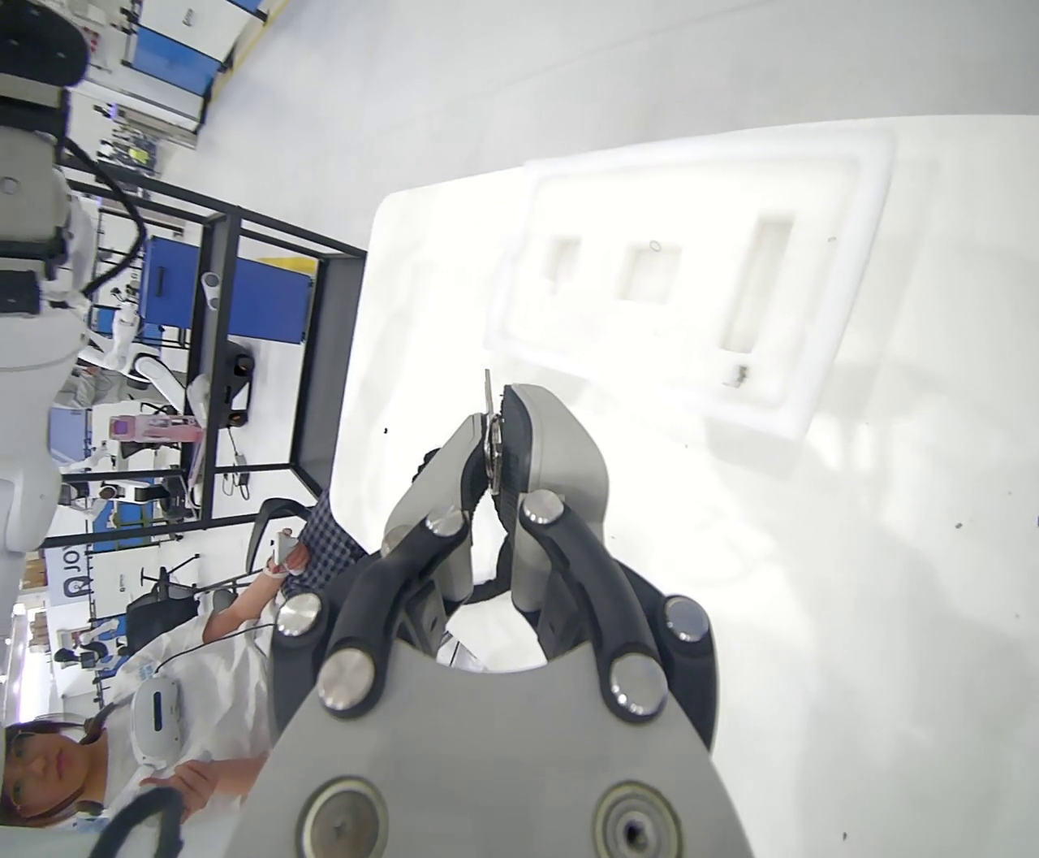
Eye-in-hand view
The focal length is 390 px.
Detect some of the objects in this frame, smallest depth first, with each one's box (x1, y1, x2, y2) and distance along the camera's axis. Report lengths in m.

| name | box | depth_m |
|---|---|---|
| white foam tray | [485, 129, 894, 438] | 0.290 |
| black metal frame | [41, 165, 366, 548] | 0.857 |

